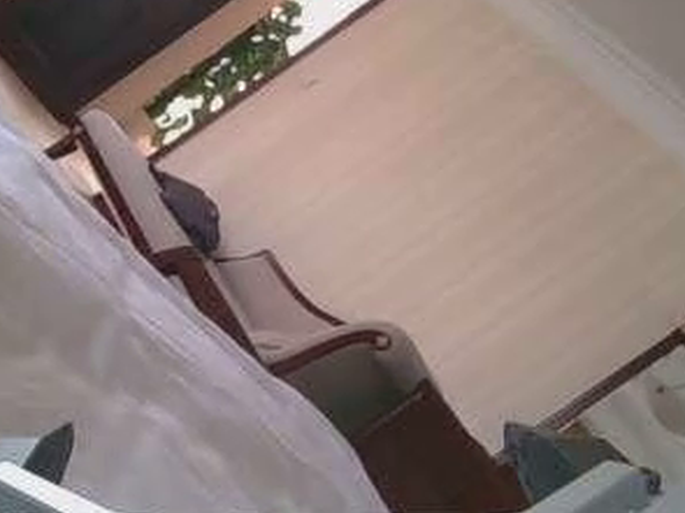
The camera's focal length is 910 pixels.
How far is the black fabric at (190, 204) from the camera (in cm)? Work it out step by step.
Real span: about 42.1 cm
Edges: (167, 172), (220, 245)
Span in the image = sqrt((220 - 167)^2 + (245 - 172)^2) = 90 px
Depth = focal length * real span / span in the image = 910 * 42.1 / 90 = 425.7 cm
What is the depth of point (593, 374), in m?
3.504
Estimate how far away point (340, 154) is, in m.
4.476
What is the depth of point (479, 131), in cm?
423.0
